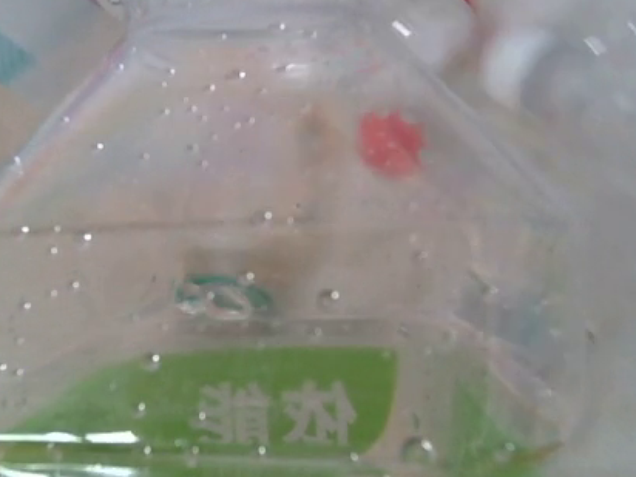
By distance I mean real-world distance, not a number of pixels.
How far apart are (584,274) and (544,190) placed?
0.038 metres

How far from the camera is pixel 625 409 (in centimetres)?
20.5

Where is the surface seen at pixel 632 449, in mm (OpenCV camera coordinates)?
(98, 67, 199)

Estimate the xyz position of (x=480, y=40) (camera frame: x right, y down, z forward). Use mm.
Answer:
(74, -91, 298)

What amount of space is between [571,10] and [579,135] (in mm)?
64

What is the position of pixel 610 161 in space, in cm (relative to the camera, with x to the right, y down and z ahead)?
(10.8, -2.8, 24.3)

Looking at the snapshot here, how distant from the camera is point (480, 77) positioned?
28.7 cm

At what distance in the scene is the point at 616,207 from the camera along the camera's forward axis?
23.4 centimetres

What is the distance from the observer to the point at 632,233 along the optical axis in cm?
22.8

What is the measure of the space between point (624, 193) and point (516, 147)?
0.151 feet

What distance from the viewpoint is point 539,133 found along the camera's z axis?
26.2cm

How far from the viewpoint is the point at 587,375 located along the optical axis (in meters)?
0.214

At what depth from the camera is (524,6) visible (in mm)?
294

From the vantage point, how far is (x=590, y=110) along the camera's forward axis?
256 millimetres

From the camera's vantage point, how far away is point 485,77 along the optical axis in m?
0.286
